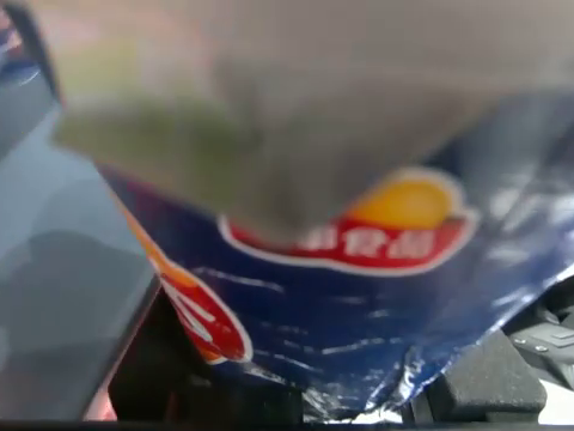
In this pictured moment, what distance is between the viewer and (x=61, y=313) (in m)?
0.207

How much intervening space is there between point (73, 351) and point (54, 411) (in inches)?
1.14

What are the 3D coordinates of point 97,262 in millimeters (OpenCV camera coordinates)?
(-113, 28, 227)

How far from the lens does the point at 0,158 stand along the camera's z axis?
240mm

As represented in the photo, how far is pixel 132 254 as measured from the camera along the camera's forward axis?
23.8 cm

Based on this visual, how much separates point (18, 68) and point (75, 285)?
0.176 m

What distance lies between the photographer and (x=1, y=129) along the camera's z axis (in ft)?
0.818

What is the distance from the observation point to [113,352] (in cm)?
20.6

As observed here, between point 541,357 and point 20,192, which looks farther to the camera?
point 541,357

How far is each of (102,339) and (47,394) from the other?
35 mm

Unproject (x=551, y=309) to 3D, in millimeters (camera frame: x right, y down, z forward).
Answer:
(306, 109, 461)

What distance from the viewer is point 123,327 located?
0.703ft

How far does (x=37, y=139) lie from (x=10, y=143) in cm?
1.6

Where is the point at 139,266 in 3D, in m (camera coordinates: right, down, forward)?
(-0.091, 0.031, 0.235)

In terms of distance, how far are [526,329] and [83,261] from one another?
1.675 feet

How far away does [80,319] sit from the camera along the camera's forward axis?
8.21 inches

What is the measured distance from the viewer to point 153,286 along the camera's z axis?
0.764ft

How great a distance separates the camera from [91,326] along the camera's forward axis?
8.21 inches

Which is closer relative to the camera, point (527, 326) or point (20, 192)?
point (20, 192)
